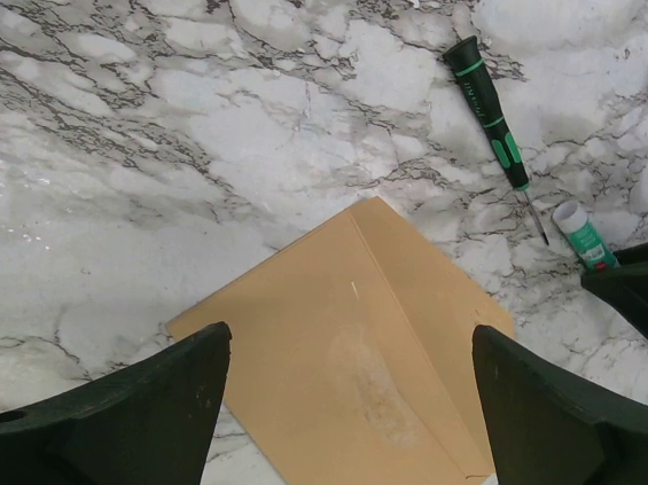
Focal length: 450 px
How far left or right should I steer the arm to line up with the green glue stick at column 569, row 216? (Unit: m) Right by 0.146 meters
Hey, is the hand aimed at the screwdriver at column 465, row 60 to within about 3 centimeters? No
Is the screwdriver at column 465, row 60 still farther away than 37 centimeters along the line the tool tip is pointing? No
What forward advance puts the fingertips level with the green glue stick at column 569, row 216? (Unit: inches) 6.1 inches
